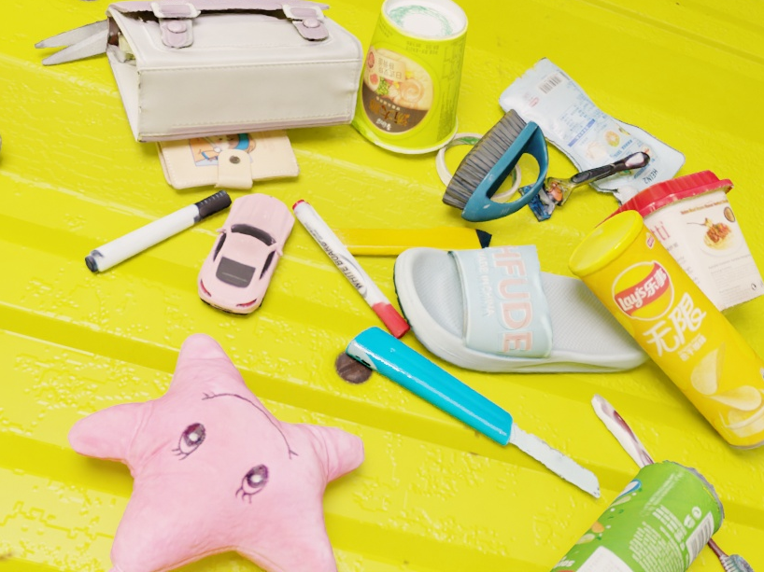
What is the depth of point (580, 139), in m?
0.892
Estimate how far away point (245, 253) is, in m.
0.671
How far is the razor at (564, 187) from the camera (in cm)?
85.2
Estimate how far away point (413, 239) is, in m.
0.752
